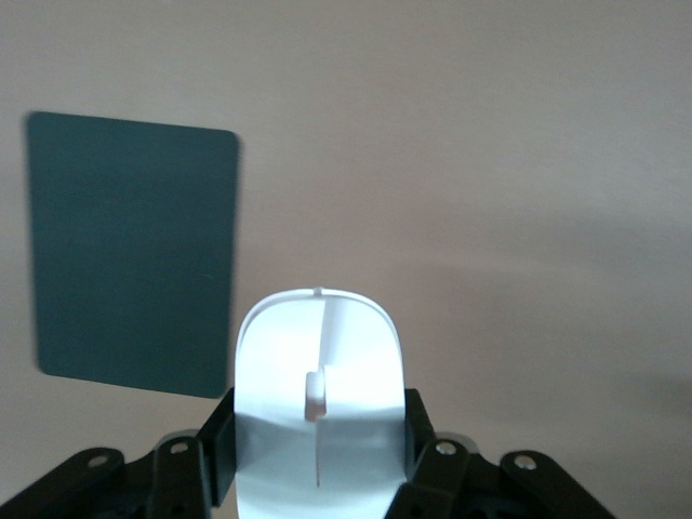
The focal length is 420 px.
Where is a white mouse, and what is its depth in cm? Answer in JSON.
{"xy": [320, 411], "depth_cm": 12.8}
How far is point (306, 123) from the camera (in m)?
0.290
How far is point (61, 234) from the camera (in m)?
0.317
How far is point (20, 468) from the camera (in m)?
0.364
